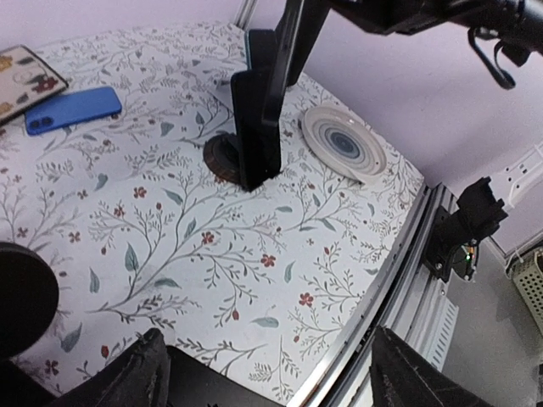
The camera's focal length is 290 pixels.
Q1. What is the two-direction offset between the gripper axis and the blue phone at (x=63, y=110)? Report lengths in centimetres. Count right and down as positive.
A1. [-29.2, -6.1]

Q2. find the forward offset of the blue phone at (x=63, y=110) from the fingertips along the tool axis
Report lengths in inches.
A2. 11.2

